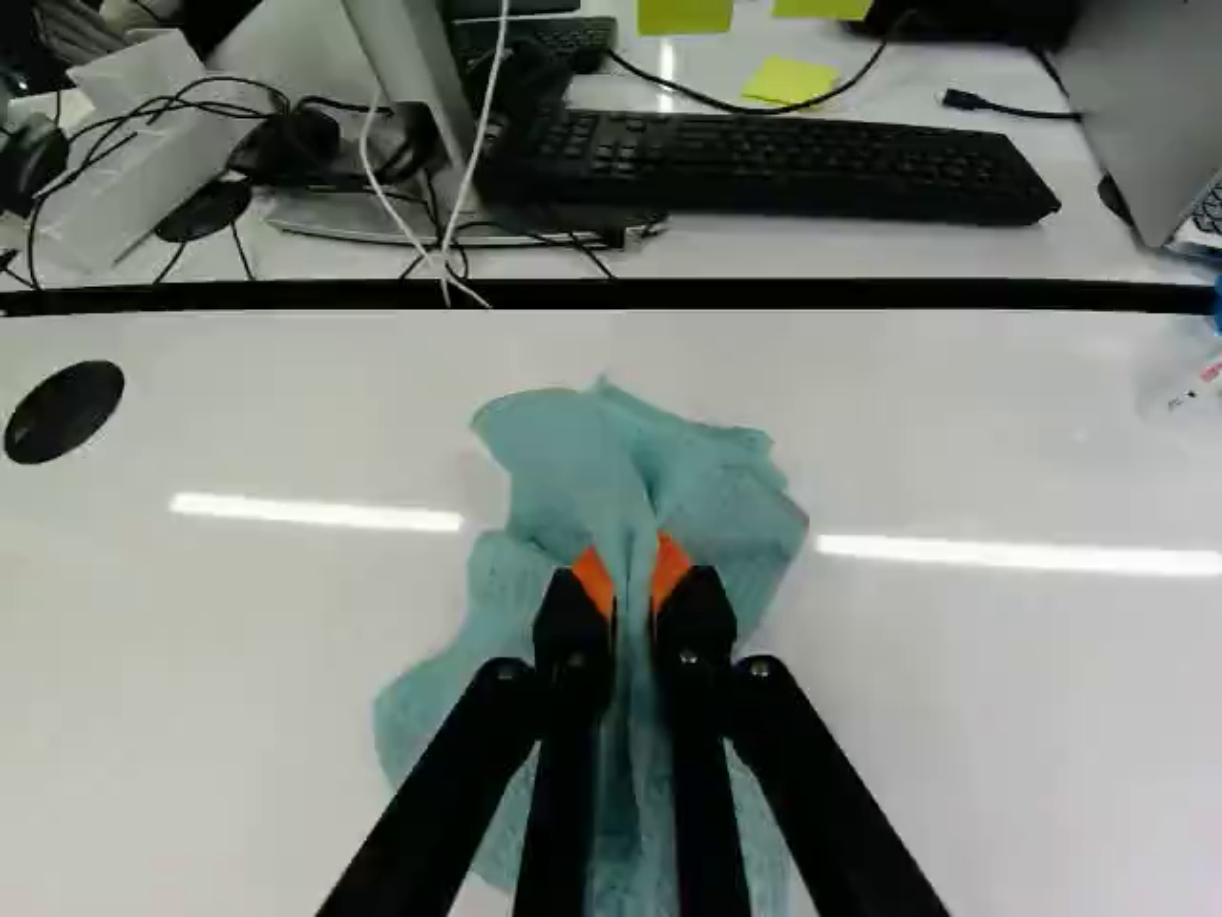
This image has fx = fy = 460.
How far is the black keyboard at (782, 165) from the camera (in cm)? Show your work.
True span ≈ 42.9 cm
Edge pixels: (494, 151), (1039, 178)
Apparent span = √((1039 − 494)² + (178 − 151)²) = 546 px
Distance from the camera = focal length × true span ÷ apparent span = 460 × 42.9 ÷ 546 = 36.1 cm
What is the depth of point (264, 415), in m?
0.301
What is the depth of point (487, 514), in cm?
26.0
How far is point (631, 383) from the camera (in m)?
0.299
